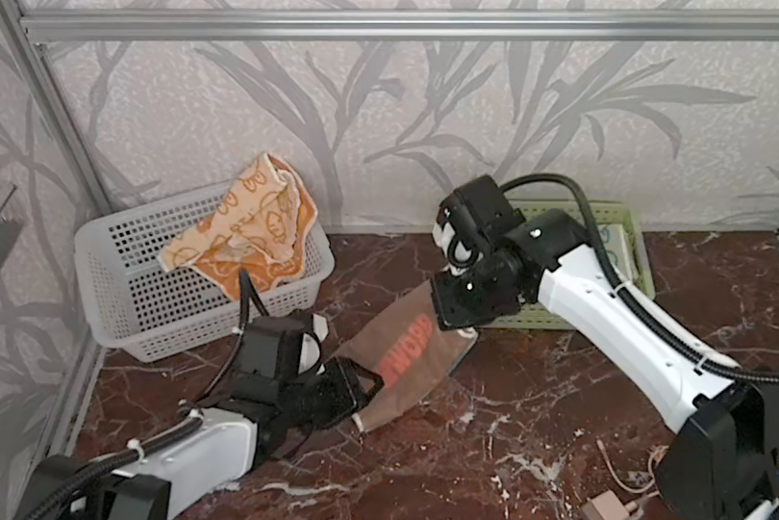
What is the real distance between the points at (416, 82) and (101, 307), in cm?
57.1
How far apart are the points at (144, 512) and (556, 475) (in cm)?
62.0
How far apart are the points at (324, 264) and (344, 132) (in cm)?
22.5
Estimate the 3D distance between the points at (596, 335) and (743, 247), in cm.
73.0
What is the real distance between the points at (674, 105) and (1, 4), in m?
0.96
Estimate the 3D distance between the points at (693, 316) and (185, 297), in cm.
82.3
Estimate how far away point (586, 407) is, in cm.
103.0
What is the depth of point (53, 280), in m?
1.10
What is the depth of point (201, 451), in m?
0.59
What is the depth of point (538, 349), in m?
1.09
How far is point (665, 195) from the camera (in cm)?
124.8
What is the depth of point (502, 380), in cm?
106.3
